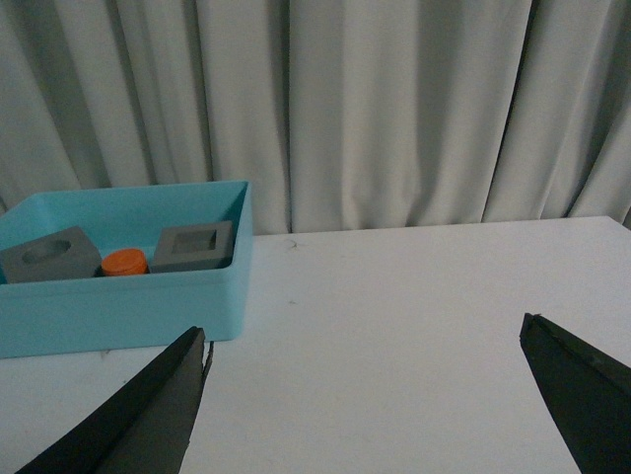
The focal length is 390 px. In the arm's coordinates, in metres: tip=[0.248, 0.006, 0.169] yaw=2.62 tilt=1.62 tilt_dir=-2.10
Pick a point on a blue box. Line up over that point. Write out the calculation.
Blue box: pixel (105, 313)
Going straight down, the gripper lands: below the image
Gap right in the image ≈ -0.230 m
Gap up in the image ≈ 0.243 m
Image right, in the arm's axes = (cos(yaw), sin(yaw)) = (cos(2.62), sin(2.62)) = (-0.867, 0.498)
Image up, in the arm's axes = (-sin(yaw), cos(yaw)) = (-0.498, -0.867)
Move = gap right × image right + gap up × image up = -0.230 × (-0.867, 0.498) + 0.243 × (-0.498, -0.867) = (0.078, -0.325) m
Goal = tip + move = (0.248, 0.006) + (0.078, -0.325) = (0.326, -0.319) m
Length of the move = √(0.078² + (-0.325)²) = 0.334 m
Lined up before moving (within 0.02 m)? 0.334 ≥ 0.02, so no
